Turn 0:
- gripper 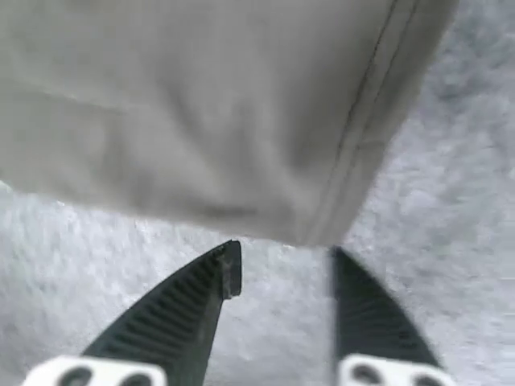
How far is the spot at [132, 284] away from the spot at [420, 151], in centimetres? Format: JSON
{"estimate_cm": 17.6}
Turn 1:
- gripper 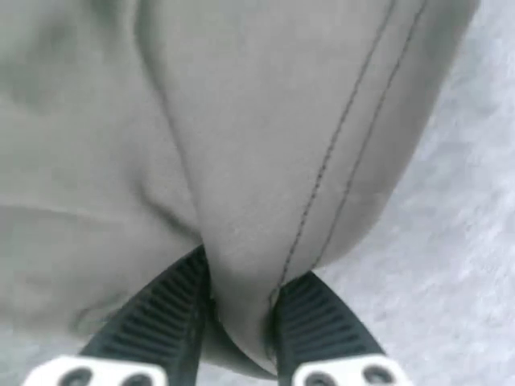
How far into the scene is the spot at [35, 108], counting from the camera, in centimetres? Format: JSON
{"estimate_cm": 13.1}
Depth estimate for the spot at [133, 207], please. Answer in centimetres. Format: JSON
{"estimate_cm": 14.7}
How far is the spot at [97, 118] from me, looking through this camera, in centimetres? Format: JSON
{"estimate_cm": 13.8}
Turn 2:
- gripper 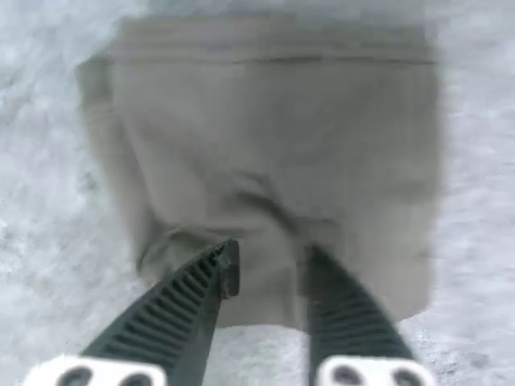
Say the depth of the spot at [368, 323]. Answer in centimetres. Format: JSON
{"estimate_cm": 9.1}
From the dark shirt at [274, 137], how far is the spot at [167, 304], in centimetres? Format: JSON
{"estimate_cm": 12.0}
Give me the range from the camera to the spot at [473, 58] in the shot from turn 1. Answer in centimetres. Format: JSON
{"estimate_cm": 16.2}
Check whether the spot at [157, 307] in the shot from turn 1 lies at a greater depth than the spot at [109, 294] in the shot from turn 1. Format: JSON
{"estimate": false}
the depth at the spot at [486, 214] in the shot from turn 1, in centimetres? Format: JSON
{"estimate_cm": 19.4}
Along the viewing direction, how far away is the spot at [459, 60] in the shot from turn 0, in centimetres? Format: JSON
{"estimate_cm": 15.2}
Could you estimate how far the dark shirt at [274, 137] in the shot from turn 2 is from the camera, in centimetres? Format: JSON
{"estimate_cm": 19.6}
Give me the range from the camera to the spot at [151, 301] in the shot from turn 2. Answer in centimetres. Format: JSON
{"estimate_cm": 9.8}
